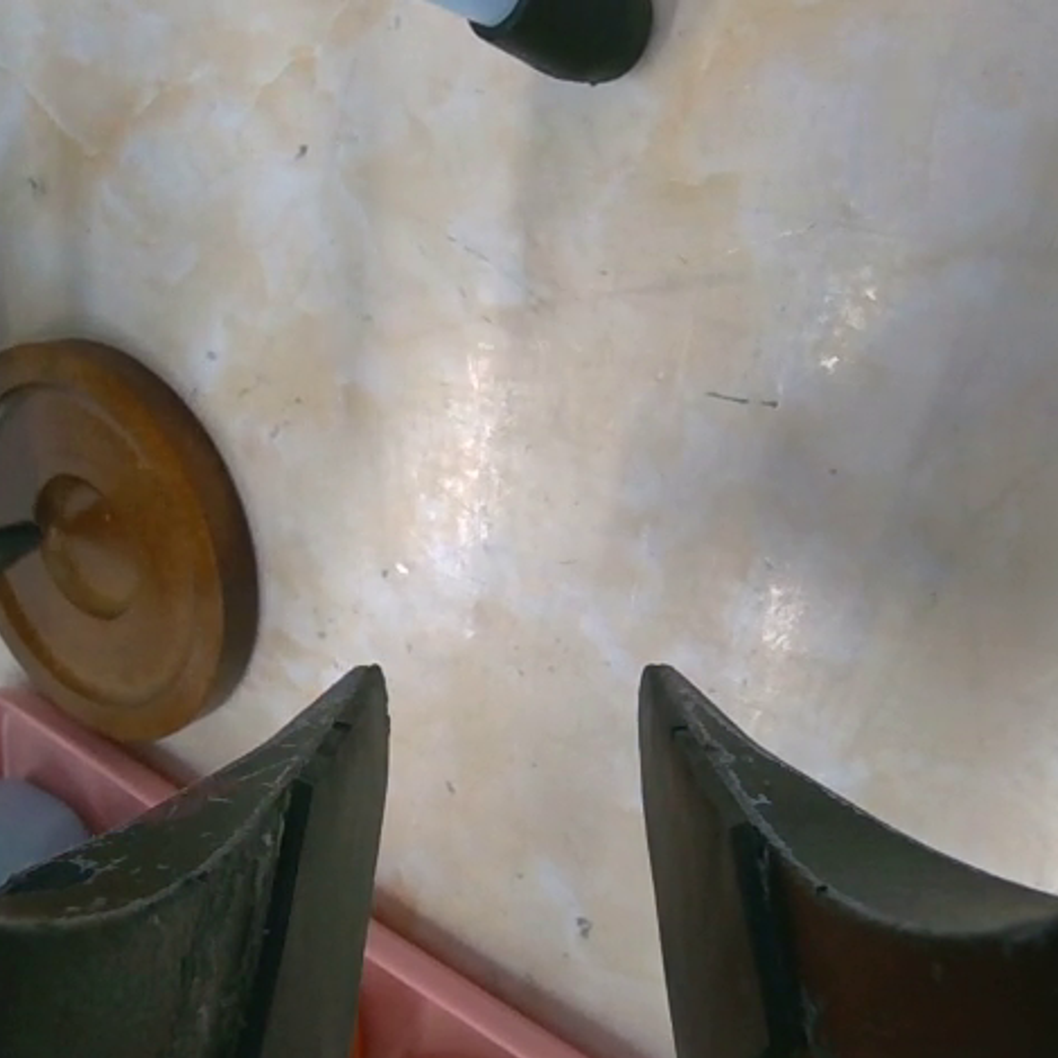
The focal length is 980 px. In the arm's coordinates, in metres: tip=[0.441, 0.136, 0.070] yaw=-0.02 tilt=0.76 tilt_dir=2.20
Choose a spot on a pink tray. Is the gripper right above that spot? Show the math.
Pink tray: pixel (436, 1025)
Going straight down, the gripper lands at: (644, 589)
Gap right in the picture ≈ -0.054 m
Gap up in the picture ≈ -0.131 m
Picture right, in the arm's axes = (cos(yaw), sin(yaw)) = (cos(-0.02), sin(-0.02)) = (1.000, -0.020)
Picture up, in the arm's axes = (-sin(yaw), cos(yaw)) = (0.020, 1.000)
Move = gap right · picture right + gap up · picture up = -0.054 · (1.000, -0.020) + (-0.131) · (0.020, 1.000) = (-0.057, -0.130) m
Target = tip + move = (0.441, 0.136) + (-0.057, -0.130) = (0.384, 0.006) m
Length of the move = √((-0.057)² + (-0.130)²) = 0.142 m
Lined up (within 0.02 m)? 0.142 ≥ 0.02, so no
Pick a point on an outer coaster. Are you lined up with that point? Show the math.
Outer coaster: pixel (122, 614)
Going straight down, the gripper lands at: (644, 589)
Gap right in the picture ≈ -0.146 m
Gap up in the picture ≈ -0.031 m
Picture right, in the arm's axes = (cos(yaw), sin(yaw)) = (cos(-0.02), sin(-0.02)) = (1.000, -0.020)
Picture up, in the arm's axes = (-sin(yaw), cos(yaw)) = (0.020, 1.000)
Move = gap right · picture right + gap up · picture up = -0.146 · (1.000, -0.020) + (-0.031) · (0.020, 1.000) = (-0.147, -0.028) m
Target = tip + move = (0.441, 0.136) + (-0.147, -0.028) = (0.294, 0.108) m
Length of the move = √((-0.147)² + (-0.028)²) = 0.150 m
Lined up (within 0.02 m)? 0.150 ≥ 0.02, so no
